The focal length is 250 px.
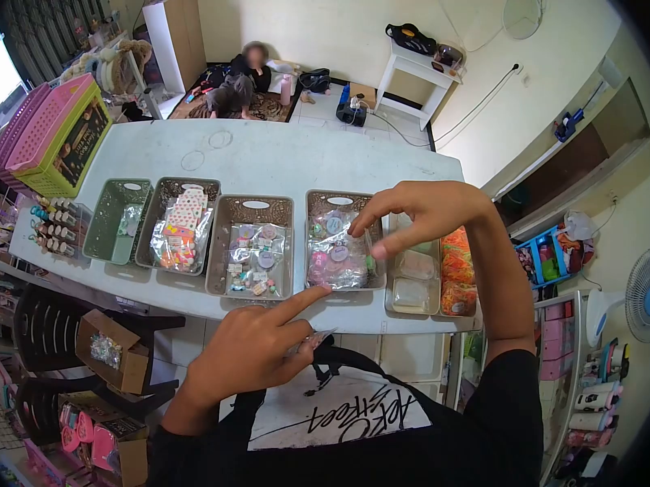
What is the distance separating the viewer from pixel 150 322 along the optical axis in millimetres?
876

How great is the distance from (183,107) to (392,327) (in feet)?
7.681

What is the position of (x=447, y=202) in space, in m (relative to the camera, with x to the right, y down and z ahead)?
(0.130, -0.042, 0.239)

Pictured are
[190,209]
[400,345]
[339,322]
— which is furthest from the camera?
[400,345]

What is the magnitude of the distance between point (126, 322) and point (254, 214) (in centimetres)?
92.7

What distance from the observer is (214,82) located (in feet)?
5.784

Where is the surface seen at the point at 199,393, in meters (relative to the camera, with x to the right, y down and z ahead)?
(-0.133, 0.167, 0.213)

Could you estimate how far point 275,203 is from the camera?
1.125 ft

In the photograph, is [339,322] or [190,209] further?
[339,322]

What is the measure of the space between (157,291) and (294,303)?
243 mm

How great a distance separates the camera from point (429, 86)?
1.855 meters

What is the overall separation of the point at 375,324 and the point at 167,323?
1019 millimetres

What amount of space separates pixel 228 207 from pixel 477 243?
33.6 centimetres

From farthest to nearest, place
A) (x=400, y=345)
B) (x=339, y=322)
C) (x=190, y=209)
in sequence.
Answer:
(x=400, y=345) → (x=339, y=322) → (x=190, y=209)

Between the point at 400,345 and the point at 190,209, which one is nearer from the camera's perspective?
the point at 190,209

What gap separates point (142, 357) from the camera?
26.32 inches

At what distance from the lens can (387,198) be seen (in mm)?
273

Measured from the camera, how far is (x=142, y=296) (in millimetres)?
318

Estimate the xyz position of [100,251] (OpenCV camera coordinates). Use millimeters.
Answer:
(-368, 17, 290)

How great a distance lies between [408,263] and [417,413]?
224mm

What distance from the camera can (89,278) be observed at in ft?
0.994

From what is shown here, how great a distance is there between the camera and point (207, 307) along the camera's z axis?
339mm
